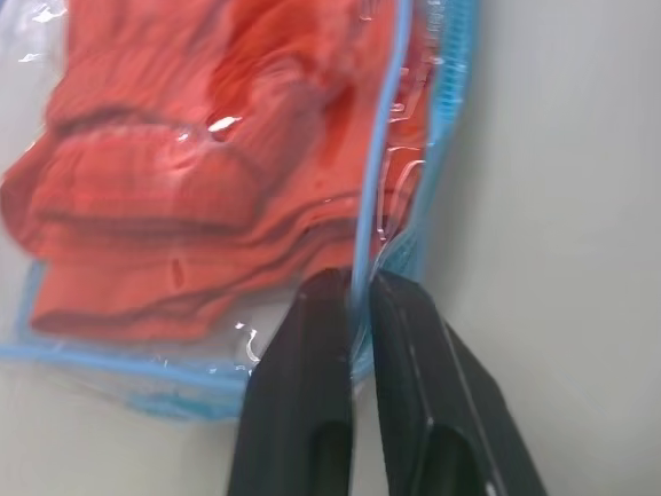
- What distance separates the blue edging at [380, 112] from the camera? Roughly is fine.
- Roughly 11 cm.
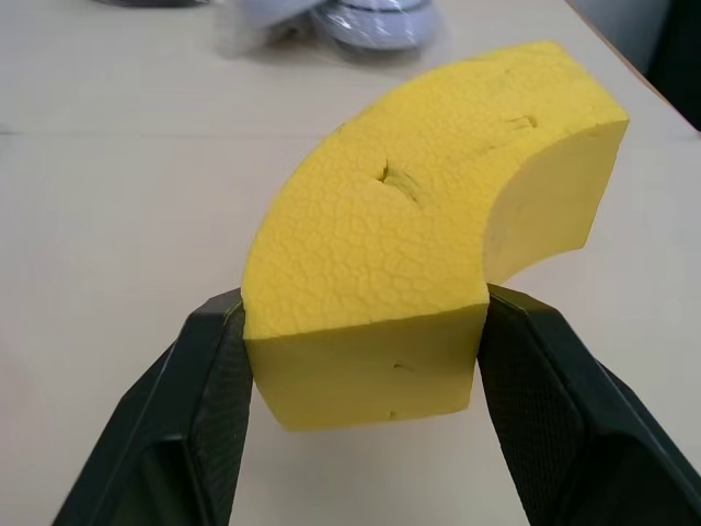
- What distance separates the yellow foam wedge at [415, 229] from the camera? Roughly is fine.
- Roughly 8 cm.
